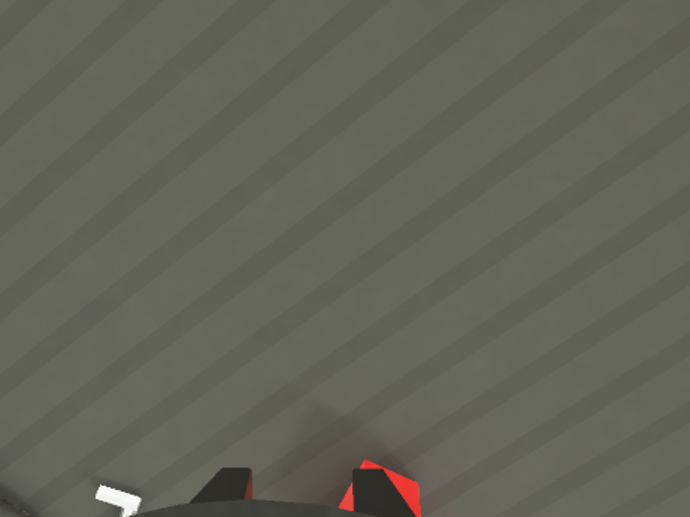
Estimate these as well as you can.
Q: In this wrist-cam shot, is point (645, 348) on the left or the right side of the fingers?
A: Right.
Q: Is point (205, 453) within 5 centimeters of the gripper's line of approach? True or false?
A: False.
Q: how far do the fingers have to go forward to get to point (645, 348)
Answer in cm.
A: 11.8 centimeters.
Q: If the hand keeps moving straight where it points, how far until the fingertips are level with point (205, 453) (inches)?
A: 4.9 inches.
